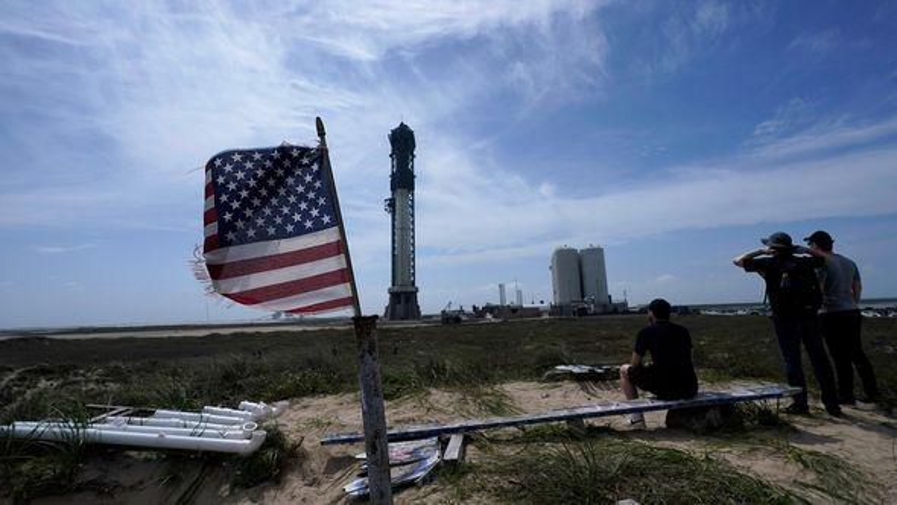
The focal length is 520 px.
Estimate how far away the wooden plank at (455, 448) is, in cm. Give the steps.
Opposite edges: (460, 433), (451, 463)
Real span ≈ 32.7 cm
Span in pixels = sqrt((460 - 451)^2 + (463 - 433)^2) = 31 px
Distance from the camera = focal length * real span / span in pixels = 520 * 32.7 / 31 = 548.5 cm
